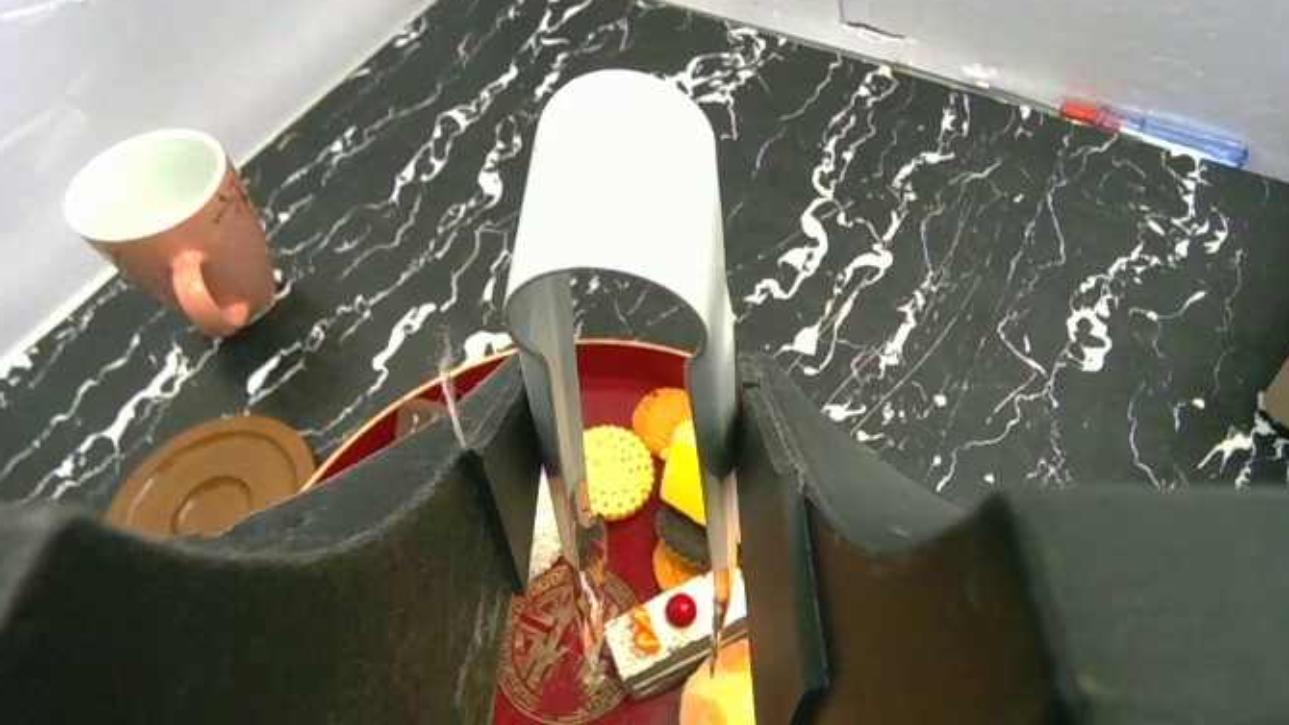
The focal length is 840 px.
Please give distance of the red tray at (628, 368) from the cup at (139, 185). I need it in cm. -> approx 29.2 centimeters
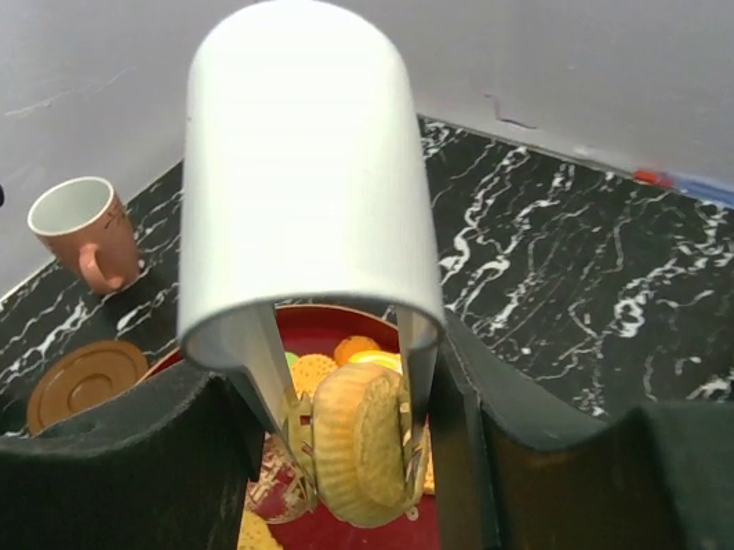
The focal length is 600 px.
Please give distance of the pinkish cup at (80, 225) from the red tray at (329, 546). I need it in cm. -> approx 39.6 centimeters
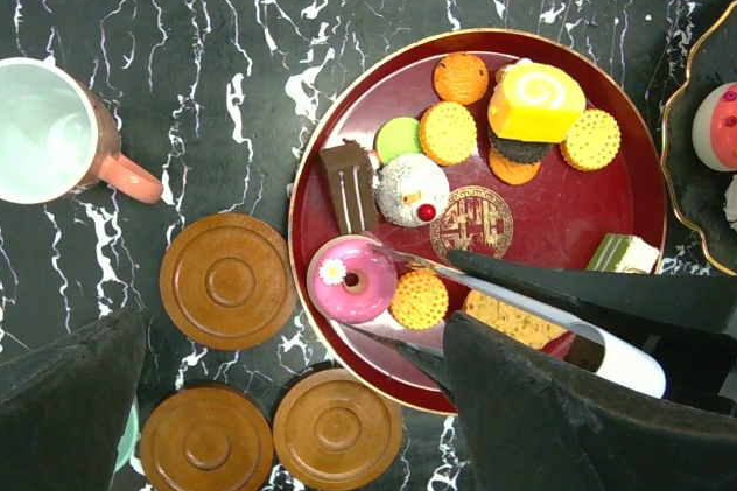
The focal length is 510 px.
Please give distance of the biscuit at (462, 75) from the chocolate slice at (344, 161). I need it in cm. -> approx 12.3 centimeters
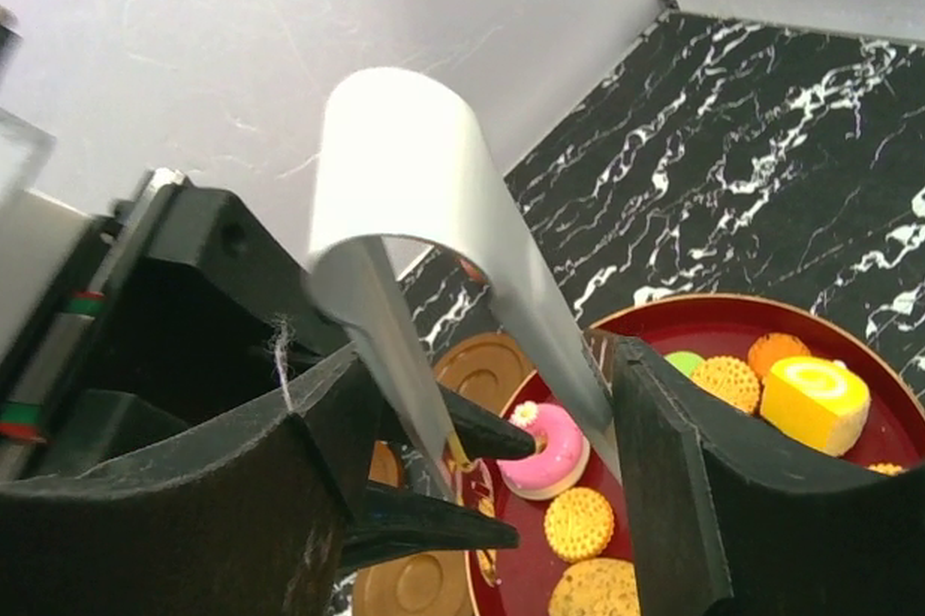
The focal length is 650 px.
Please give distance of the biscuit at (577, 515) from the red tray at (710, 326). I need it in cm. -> approx 17.1 centimeters
